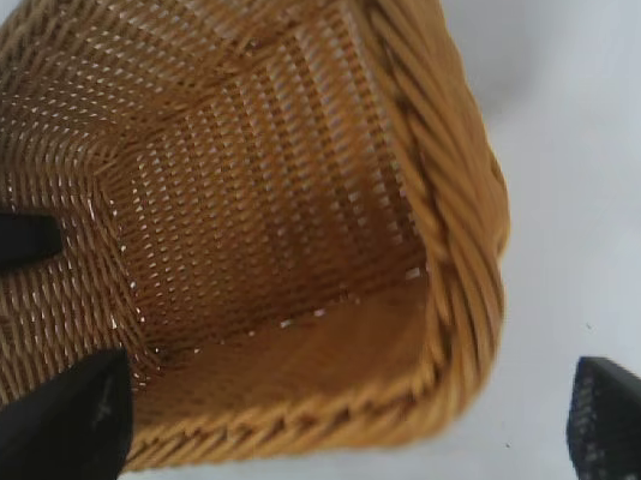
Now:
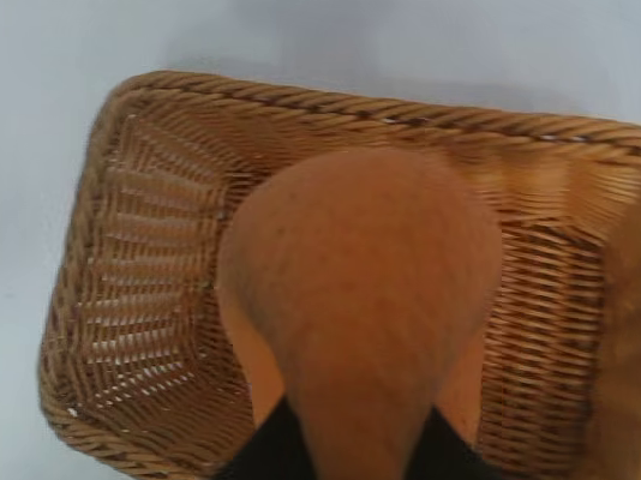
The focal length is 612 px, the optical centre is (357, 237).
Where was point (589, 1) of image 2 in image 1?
out of view
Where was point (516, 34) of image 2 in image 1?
out of view
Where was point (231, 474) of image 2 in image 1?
on the gripper
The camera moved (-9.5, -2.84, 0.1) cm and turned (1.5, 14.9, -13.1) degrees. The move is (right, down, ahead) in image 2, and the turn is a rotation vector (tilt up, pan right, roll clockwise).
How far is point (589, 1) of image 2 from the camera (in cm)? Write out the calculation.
Same point in image 1: out of view, so can't triangulate
Estimated depth ~ 30.6 cm
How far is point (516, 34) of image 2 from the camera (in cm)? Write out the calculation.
Same point in image 1: out of view, so can't triangulate
Estimated depth ~ 31.7 cm
